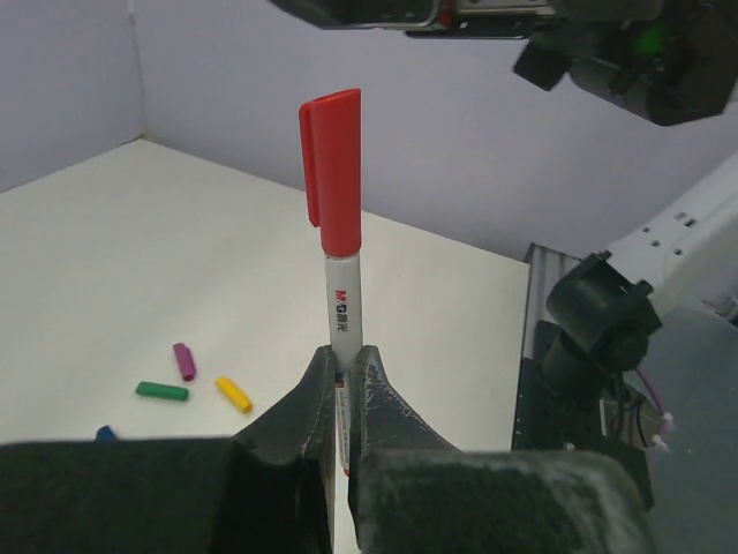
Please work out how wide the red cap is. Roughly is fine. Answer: Maybe 14 millimetres.
